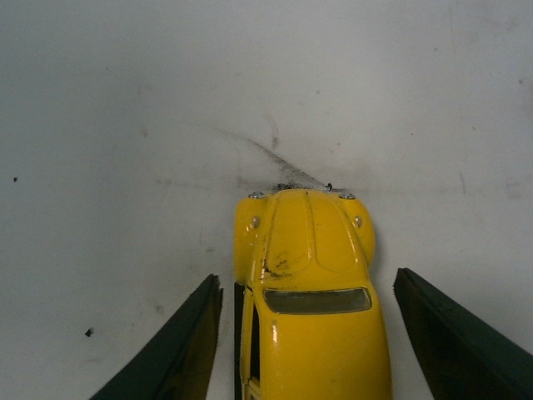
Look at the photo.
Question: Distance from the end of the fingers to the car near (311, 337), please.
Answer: 20 mm

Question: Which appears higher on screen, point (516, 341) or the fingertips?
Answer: the fingertips

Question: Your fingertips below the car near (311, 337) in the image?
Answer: no

